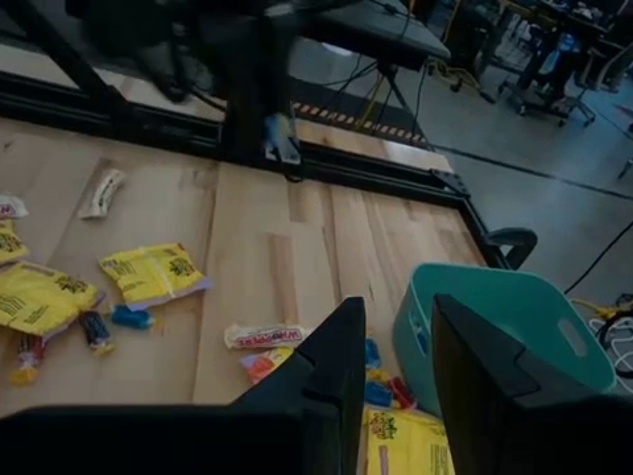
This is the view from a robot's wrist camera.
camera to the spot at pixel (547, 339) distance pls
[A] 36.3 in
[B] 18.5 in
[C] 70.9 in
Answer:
B
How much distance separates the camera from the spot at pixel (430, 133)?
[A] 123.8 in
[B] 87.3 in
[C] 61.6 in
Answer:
A
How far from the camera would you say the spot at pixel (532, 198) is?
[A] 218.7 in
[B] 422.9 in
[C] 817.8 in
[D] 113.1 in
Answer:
D
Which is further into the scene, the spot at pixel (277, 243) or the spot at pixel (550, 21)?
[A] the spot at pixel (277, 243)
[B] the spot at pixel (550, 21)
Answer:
B
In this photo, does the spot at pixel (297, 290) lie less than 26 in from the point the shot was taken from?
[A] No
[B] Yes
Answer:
B
